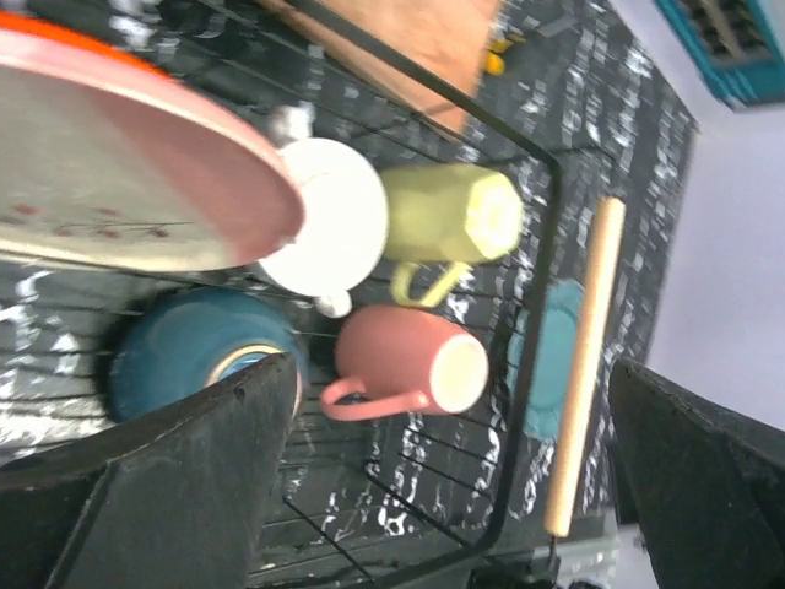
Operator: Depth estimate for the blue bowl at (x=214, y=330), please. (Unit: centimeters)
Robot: 31.2 centimeters.
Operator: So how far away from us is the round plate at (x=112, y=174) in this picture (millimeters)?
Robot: 223 millimeters.
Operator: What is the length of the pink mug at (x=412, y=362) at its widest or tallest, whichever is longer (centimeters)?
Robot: 12.2 centimeters.
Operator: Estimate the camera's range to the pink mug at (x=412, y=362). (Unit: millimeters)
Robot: 380 millimeters.
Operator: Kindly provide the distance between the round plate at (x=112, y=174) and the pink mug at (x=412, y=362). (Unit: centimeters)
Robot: 21.8 centimeters.
